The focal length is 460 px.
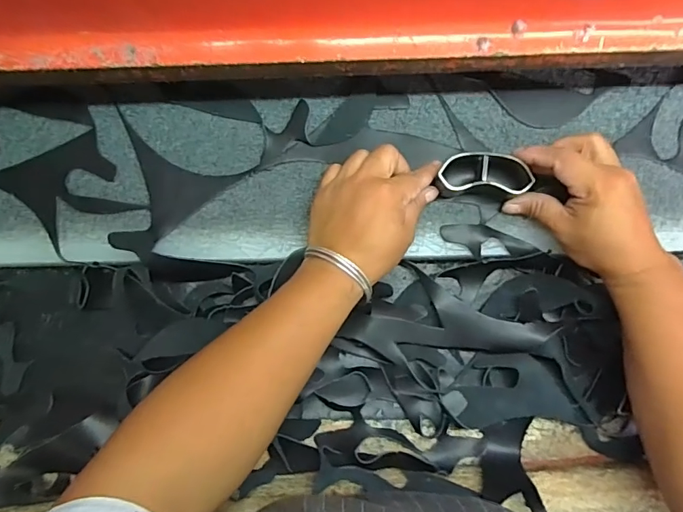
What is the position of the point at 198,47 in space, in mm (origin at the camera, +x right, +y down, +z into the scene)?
(-109, -158, 356)

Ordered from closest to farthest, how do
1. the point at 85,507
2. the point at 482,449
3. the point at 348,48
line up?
the point at 85,507, the point at 348,48, the point at 482,449

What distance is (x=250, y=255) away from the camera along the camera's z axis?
0.41 m

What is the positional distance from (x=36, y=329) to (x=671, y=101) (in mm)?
624

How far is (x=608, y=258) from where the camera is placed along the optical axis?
368 millimetres

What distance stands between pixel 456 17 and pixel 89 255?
360mm

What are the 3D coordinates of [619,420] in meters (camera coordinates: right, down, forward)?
(0.252, 0.149, 0.420)

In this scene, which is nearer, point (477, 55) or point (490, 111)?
point (477, 55)

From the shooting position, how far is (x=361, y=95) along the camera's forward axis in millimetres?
430

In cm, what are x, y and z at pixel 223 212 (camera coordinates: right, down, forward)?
(-10.5, -3.8, 41.3)

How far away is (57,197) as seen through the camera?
404mm

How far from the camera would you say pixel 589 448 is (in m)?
0.42

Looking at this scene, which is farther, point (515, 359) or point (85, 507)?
point (515, 359)

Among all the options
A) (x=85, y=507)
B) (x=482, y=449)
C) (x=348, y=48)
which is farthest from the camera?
(x=482, y=449)

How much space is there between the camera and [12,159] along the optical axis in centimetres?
40.8

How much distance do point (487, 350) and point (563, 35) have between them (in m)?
0.26

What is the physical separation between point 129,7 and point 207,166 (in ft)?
0.44

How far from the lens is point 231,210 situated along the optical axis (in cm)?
41.4

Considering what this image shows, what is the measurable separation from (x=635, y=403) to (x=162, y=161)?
1.458ft

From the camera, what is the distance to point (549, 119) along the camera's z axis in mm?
437

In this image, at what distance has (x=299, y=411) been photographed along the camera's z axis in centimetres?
41.3

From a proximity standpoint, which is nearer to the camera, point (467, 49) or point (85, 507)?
point (85, 507)

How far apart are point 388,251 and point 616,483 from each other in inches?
11.01
